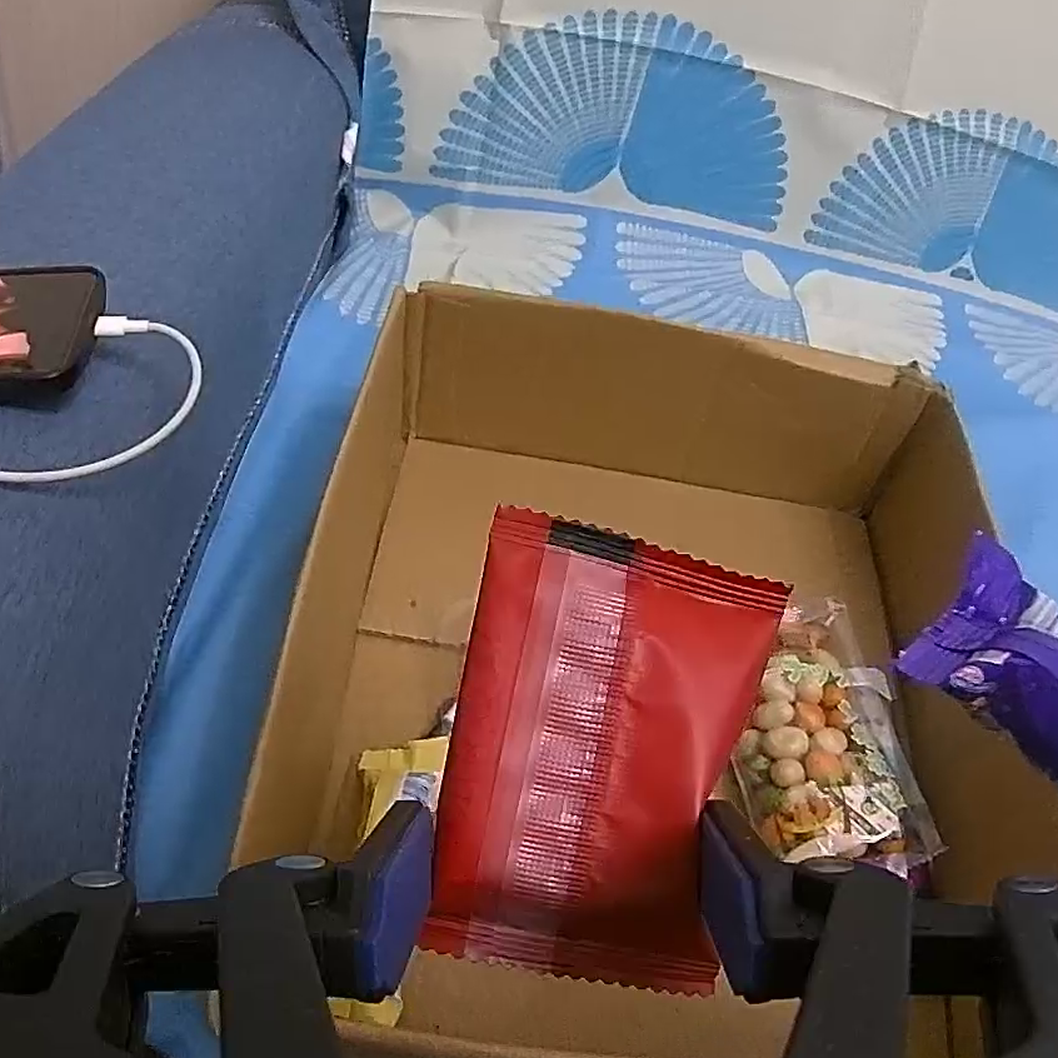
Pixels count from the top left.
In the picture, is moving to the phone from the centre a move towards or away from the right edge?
away from
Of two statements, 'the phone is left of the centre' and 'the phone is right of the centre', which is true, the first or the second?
the first
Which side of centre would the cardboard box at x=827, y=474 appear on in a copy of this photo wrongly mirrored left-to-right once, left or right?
left
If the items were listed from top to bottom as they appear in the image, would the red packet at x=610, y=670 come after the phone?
yes
